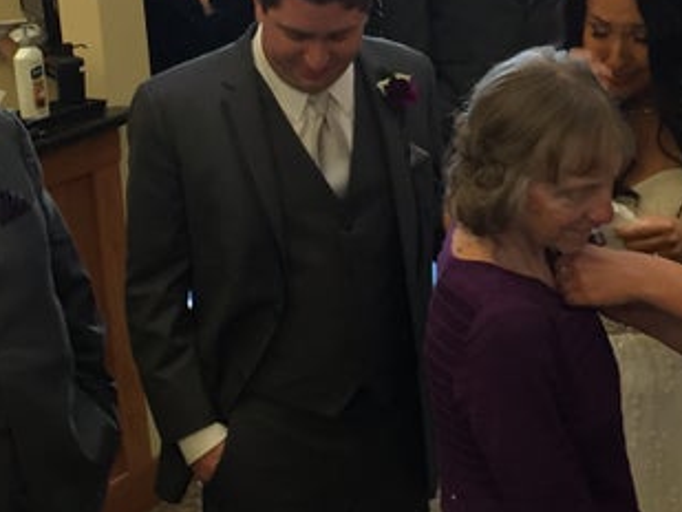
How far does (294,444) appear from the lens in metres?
2.91

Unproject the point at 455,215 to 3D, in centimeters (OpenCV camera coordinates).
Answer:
(14, -5, 220)

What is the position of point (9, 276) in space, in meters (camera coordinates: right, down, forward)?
(-0.54, 0.03, 2.92)

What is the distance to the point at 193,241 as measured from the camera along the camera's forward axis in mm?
2905

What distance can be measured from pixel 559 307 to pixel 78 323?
49.7 inches

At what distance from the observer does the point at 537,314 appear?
6.96ft

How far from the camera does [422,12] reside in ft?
16.8

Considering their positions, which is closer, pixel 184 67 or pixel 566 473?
pixel 566 473

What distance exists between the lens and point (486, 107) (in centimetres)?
217

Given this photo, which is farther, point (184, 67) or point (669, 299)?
point (184, 67)

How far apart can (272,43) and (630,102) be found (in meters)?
0.61

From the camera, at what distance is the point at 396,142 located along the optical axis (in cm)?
295

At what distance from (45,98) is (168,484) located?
195 cm

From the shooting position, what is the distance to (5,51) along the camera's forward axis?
508 centimetres

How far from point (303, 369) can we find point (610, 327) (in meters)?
0.52

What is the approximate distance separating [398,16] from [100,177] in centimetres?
99

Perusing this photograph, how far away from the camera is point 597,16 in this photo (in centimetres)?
297

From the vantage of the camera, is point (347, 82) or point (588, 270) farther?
point (347, 82)

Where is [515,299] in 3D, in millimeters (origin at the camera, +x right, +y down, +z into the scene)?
(208, 51, 2135)

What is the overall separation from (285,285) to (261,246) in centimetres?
8

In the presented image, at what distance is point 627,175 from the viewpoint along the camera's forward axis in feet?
9.65
